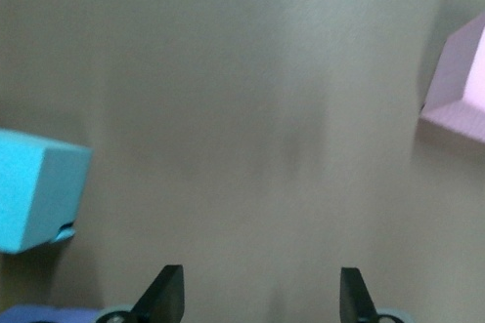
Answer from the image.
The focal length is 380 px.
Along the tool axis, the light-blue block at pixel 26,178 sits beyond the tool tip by 42 mm.
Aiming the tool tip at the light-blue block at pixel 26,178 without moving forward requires 129 mm left and 45 mm up.
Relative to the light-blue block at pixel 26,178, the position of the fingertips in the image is lower.
